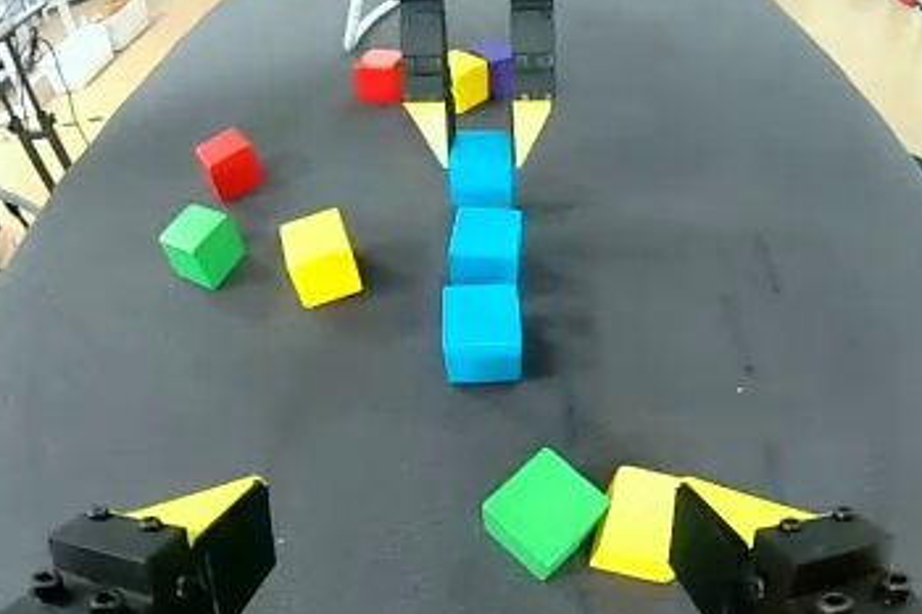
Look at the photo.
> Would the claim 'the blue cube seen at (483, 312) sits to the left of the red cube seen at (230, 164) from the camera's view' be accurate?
no
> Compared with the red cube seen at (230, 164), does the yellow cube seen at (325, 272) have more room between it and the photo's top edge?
yes
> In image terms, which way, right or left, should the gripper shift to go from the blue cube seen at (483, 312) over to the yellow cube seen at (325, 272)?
left
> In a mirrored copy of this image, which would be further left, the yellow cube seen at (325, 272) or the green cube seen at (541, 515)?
the green cube
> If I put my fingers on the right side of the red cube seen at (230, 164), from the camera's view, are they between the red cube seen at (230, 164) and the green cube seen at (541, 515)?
yes
